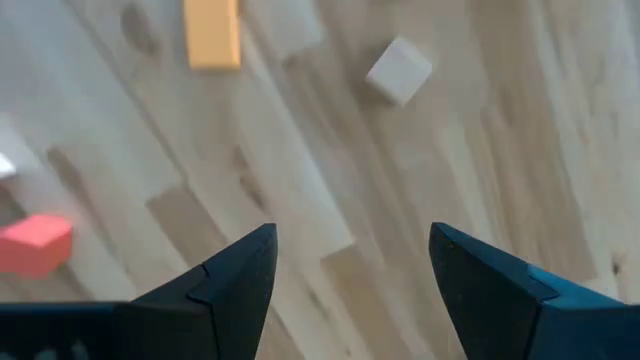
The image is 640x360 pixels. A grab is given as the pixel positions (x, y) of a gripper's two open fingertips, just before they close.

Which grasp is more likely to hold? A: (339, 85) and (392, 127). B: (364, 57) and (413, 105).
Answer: B

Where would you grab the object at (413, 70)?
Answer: [[365, 47], [426, 98]]

